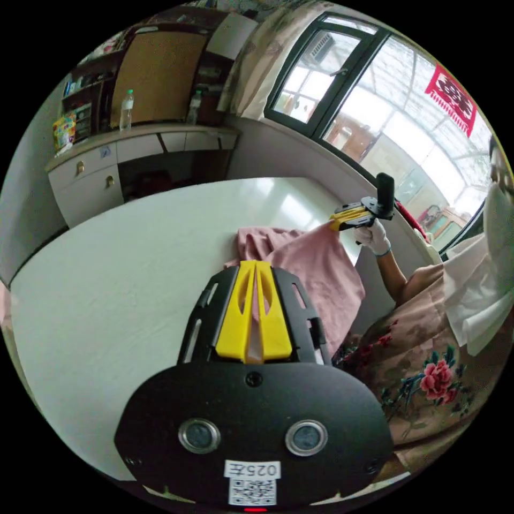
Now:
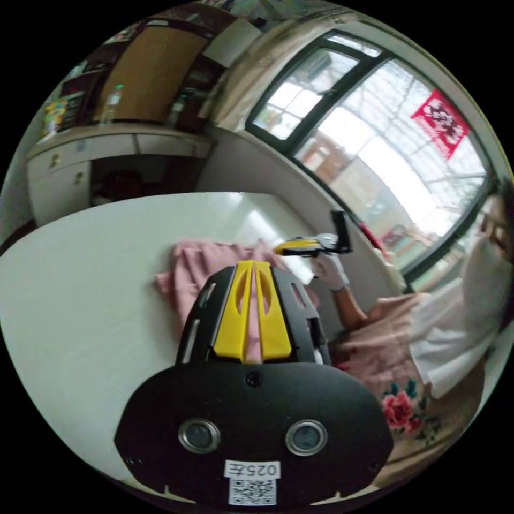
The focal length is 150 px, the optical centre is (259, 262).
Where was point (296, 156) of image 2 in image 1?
[323, 138]
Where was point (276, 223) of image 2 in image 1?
[313, 203]
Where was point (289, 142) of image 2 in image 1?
[313, 125]
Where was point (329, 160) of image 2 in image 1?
[354, 139]
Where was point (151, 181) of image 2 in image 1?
[181, 178]
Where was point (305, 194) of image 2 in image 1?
[338, 174]
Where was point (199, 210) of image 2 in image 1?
[243, 193]
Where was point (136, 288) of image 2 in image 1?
[195, 261]
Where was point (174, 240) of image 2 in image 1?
[225, 219]
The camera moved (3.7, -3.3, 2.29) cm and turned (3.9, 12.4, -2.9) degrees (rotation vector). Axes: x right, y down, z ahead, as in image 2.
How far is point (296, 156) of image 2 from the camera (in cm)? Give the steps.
Same point in image 1: (323, 138)
Lens distortion: too large to triangulate
Depth by eye ≈ 92.7 cm
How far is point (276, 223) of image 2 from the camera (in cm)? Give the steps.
Same point in image 1: (313, 203)
Lens distortion: too large to triangulate
Depth by eye ≈ 55.8 cm
